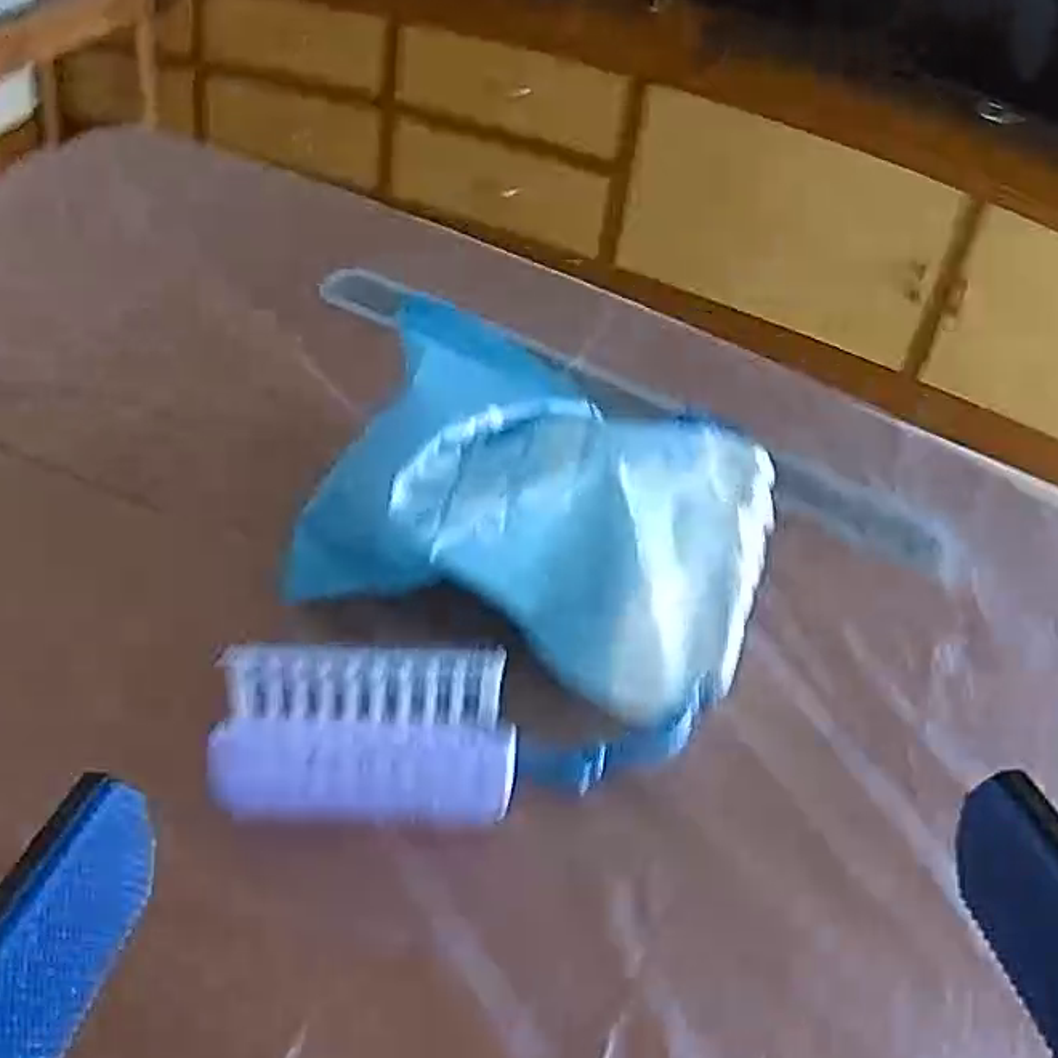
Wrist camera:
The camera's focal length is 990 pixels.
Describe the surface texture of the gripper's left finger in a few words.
Fine, grid-like ridged texture
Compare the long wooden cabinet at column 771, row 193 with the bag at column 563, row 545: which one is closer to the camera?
the bag
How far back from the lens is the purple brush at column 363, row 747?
approximately 8.4 in
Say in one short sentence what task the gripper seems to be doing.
The open gripper seems to be approaching the items on the table to pick one up.
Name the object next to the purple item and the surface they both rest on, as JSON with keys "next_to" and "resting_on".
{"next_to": "crumpled blue pouch", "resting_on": "brown table"}
